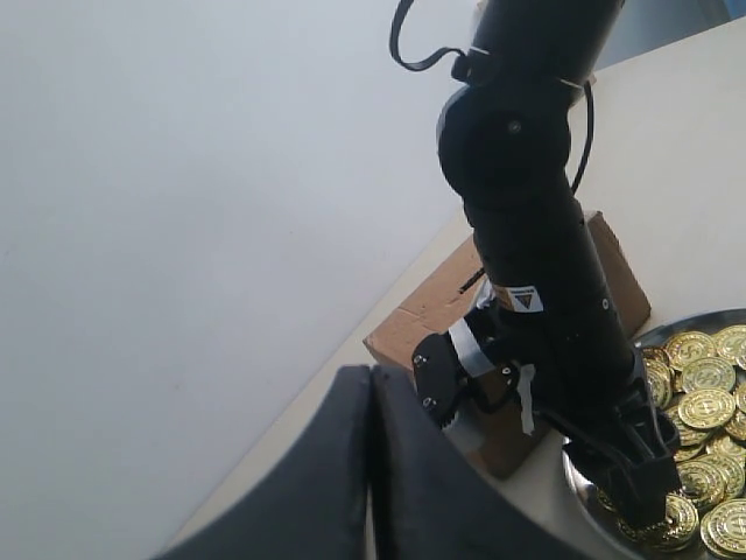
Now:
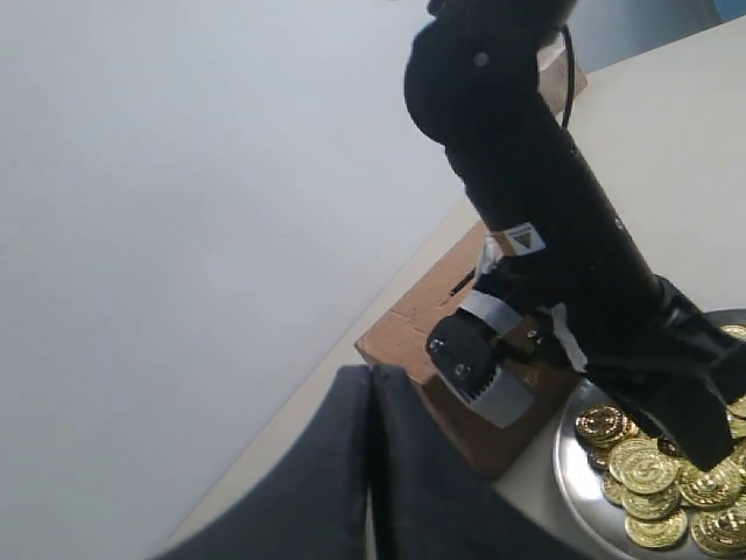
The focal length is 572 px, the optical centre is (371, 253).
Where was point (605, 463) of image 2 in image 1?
hidden
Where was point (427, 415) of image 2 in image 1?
on the gripper
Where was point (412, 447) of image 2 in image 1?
on the gripper
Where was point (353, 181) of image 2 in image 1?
[362, 178]
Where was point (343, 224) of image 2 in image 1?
[351, 221]
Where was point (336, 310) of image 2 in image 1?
[344, 307]
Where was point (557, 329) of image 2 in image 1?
moved
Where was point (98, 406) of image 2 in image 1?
[107, 401]
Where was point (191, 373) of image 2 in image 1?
[200, 369]
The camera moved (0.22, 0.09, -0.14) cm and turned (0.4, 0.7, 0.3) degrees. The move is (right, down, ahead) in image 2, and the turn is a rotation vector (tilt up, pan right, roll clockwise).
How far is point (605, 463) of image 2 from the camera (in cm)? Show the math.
Match in image 1: hidden, so can't triangulate
Estimated depth ≈ 39.2 cm
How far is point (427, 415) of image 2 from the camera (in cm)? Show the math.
Match in image 1: it moves with the camera, so can't triangulate
Estimated depth ≈ 9.4 cm
